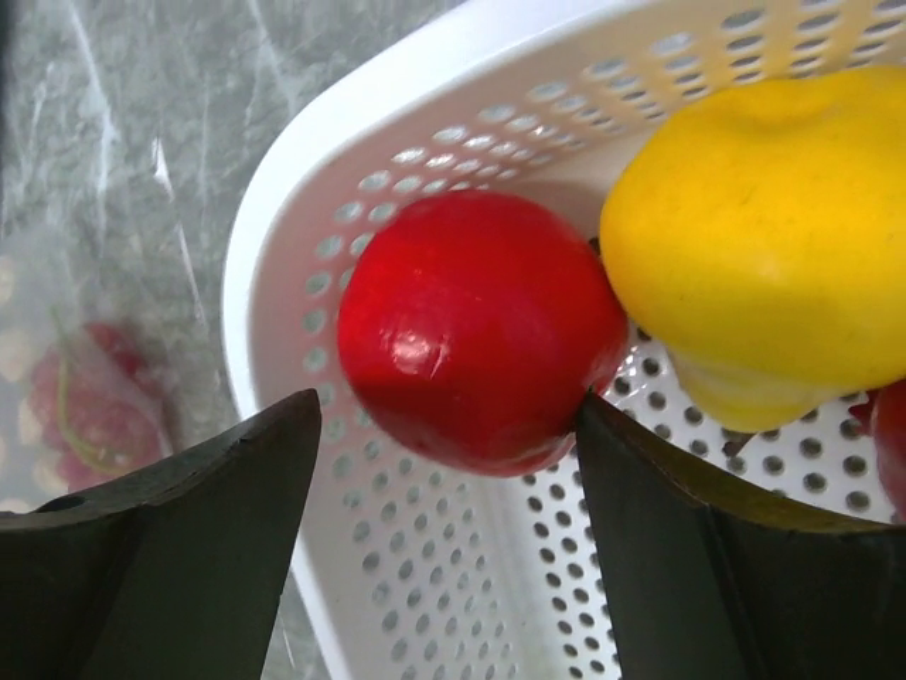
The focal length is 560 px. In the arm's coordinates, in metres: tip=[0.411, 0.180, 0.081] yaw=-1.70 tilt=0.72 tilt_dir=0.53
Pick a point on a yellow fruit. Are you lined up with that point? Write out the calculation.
Yellow fruit: at (753, 225)
Where the gripper would land if lowered straight down: (443, 405)
Error right in the image ≈ 0.068 m
Error up in the image ≈ 0.051 m
Image right, in the arm's axes = (cos(yaw), sin(yaw)) = (cos(-1.70), sin(-1.70)) = (-0.129, -0.992)
Image up, in the arm's axes = (-sin(yaw), cos(yaw)) = (0.992, -0.129)
Move = error right × image right + error up × image up = 0.068 × (-0.129, -0.992) + 0.051 × (0.992, -0.129) = (0.042, -0.074) m
Goal = tip + move = (0.411, 0.180) + (0.042, -0.074) = (0.453, 0.106) m
Distance to move = √(0.042² + (-0.074)²) = 0.085 m
Lined up (within 0.02 m)? 0.085 ≥ 0.02, so no
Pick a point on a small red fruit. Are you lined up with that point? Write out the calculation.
Small red fruit: at (479, 325)
Where the gripper would land if lowered straight down: (443, 405)
Error right in the image ≈ 0.017 m
Error up in the image ≈ 0.027 m
Image right, in the arm's axes = (cos(yaw), sin(yaw)) = (cos(-1.70), sin(-1.70)) = (-0.129, -0.992)
Image up, in the arm's axes = (-sin(yaw), cos(yaw)) = (0.992, -0.129)
Move = error right × image right + error up × image up = 0.017 × (-0.129, -0.992) + 0.027 × (0.992, -0.129) = (0.025, -0.020) m
Goal = tip + move = (0.411, 0.180) + (0.025, -0.020) = (0.436, 0.160) m
Distance to move = √(0.025² + (-0.020)²) = 0.032 m
Lined up (within 0.02 m)? 0.032 ≥ 0.02, so no
